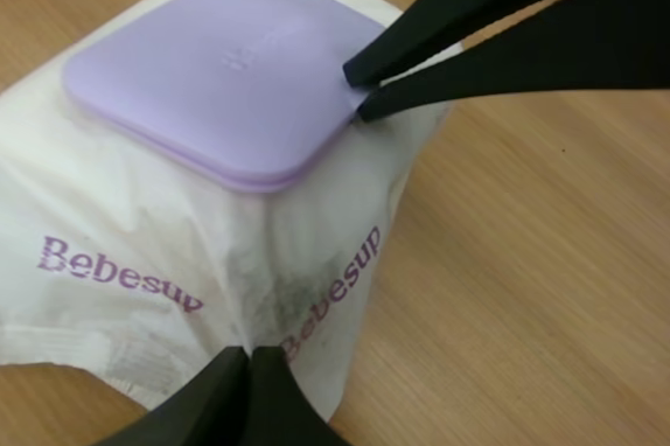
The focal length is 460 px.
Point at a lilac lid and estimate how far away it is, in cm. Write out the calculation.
Position in the image: (224, 78)
Opposite edges: (137, 18), (344, 126)
Span in the image = sqrt((344 - 137)^2 + (126 - 18)^2) = 233 px
Actual span ≈ 6.8 cm
Depth = focal length * actual span / span in the image = 460 * 6.8 / 233 = 13.4 cm
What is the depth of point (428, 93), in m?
0.109
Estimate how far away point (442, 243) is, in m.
0.222
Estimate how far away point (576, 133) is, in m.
0.307
